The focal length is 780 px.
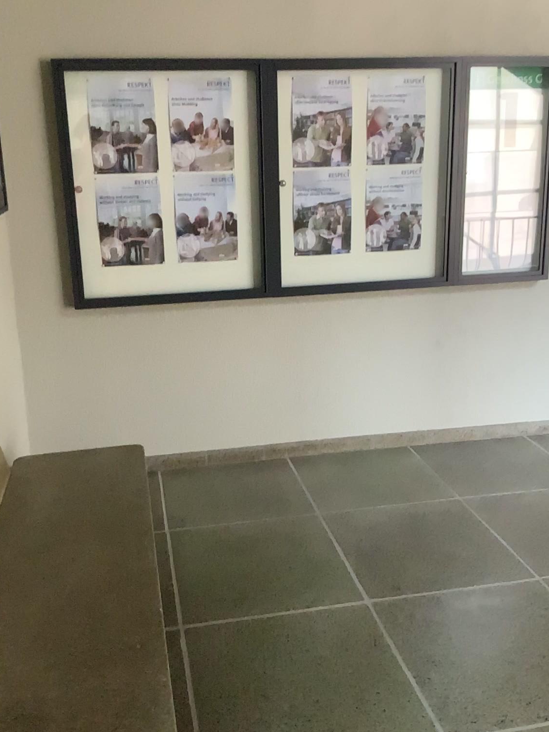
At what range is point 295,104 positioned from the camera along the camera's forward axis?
12.1 ft

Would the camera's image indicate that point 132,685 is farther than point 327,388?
No

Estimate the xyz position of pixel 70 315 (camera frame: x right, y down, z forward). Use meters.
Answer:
(-0.98, -0.24, 3.72)

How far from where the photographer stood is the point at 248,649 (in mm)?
2592

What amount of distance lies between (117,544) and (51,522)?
0.92ft

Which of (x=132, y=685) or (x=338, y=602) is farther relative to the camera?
(x=338, y=602)

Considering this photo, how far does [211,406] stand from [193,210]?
3.31 feet

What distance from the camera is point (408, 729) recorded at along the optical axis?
2.24 meters

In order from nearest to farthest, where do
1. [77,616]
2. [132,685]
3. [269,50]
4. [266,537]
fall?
[132,685] < [77,616] < [266,537] < [269,50]

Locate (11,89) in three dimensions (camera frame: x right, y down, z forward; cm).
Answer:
(-117, -123, 340)

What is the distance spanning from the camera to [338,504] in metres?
3.59

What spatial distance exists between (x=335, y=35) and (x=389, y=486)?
2.17 meters

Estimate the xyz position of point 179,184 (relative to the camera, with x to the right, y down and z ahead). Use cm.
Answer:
(-46, -87, 367)

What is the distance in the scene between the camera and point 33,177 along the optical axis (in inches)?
138

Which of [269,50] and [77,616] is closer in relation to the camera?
[77,616]

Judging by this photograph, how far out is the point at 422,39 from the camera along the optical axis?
12.2 ft

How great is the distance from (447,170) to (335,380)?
4.02 feet

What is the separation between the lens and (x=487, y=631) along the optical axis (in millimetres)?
2659

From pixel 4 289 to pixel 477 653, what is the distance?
238 centimetres

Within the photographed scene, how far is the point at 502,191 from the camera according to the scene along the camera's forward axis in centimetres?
401

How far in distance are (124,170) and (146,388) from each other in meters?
1.08

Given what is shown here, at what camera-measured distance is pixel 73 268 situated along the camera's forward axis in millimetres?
3652

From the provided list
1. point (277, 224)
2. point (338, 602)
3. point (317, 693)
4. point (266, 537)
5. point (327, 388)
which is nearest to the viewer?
point (317, 693)
